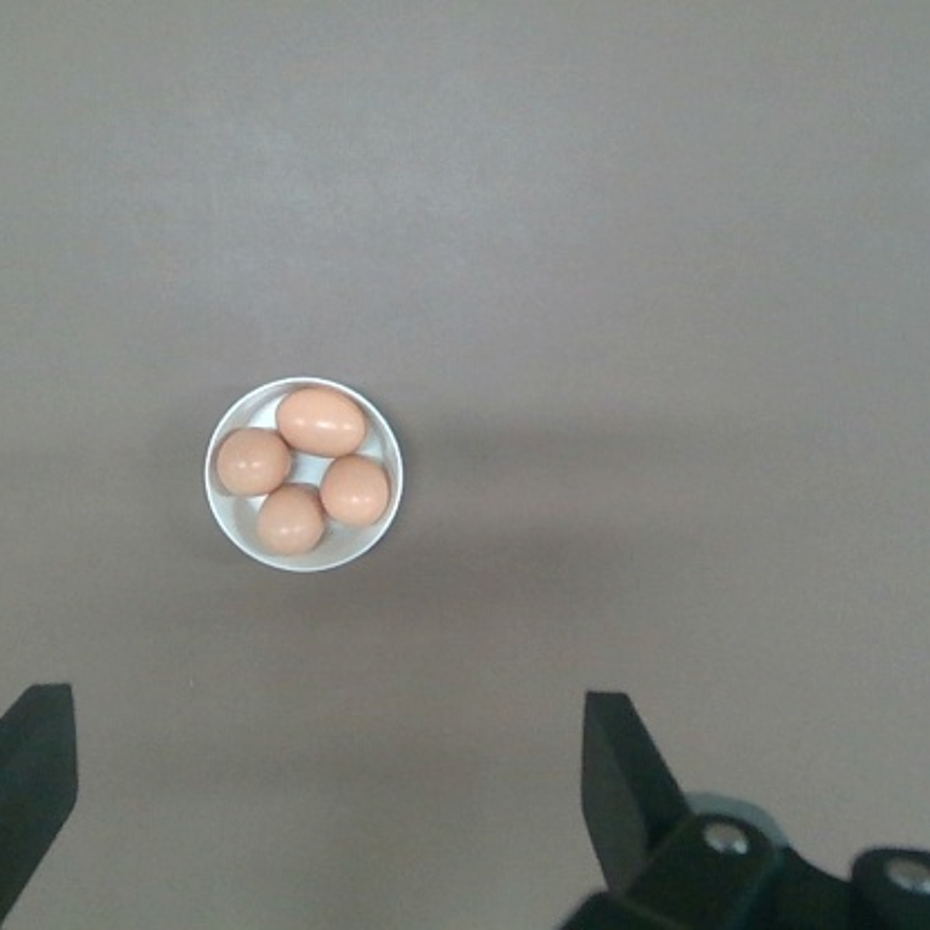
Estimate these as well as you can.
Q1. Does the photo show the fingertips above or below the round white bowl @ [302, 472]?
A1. below

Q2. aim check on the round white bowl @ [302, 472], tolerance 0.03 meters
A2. no

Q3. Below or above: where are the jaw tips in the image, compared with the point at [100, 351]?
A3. below

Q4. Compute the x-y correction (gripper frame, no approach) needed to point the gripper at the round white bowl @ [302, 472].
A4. left: 0.044 meters / down: 0.034 meters

